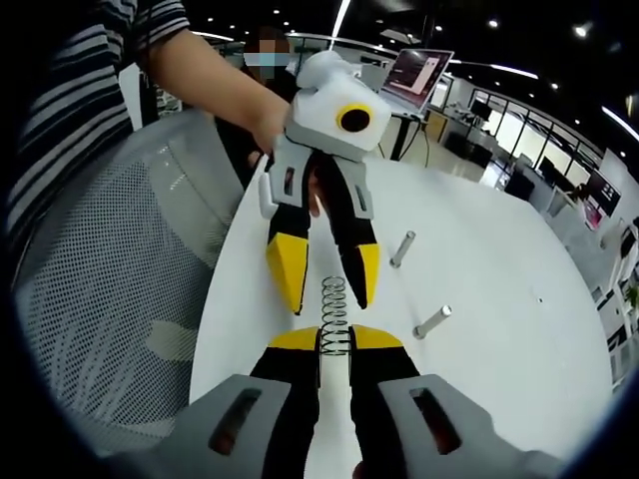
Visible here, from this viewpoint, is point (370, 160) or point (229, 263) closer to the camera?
point (229, 263)

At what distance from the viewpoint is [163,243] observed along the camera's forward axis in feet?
0.636

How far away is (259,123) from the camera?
0.662 feet

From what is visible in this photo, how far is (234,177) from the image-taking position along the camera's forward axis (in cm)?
34.0

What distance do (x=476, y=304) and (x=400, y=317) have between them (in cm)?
13.7

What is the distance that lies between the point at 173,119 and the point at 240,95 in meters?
0.104

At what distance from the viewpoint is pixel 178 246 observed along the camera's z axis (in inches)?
8.46

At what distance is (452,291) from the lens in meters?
0.256

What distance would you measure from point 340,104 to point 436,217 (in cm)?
34.5

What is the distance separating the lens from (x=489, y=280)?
281 mm

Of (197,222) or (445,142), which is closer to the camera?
(197,222)

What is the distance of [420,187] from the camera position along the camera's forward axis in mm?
482

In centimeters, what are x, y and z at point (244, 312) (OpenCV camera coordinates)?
(-8.7, 7.9, 19.7)

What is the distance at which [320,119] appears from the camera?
137mm

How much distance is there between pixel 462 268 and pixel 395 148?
25.78 inches

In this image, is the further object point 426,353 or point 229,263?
point 229,263

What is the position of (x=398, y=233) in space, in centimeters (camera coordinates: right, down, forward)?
(11.5, -0.6, 33.2)
